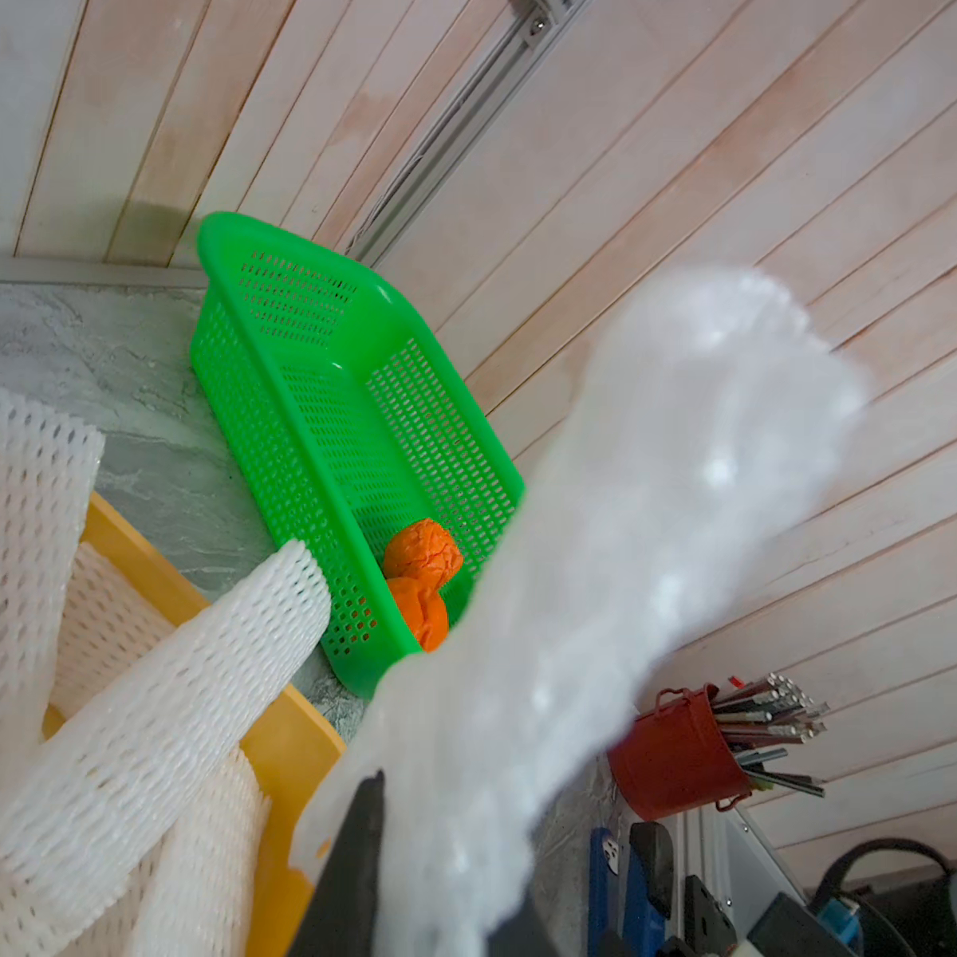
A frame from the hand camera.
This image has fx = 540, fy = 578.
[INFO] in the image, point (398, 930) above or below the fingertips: below
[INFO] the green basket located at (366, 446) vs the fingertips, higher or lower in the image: higher
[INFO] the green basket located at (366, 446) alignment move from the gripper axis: left: 2.0 in, then down: 4.5 in
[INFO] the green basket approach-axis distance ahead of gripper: 16.7 in
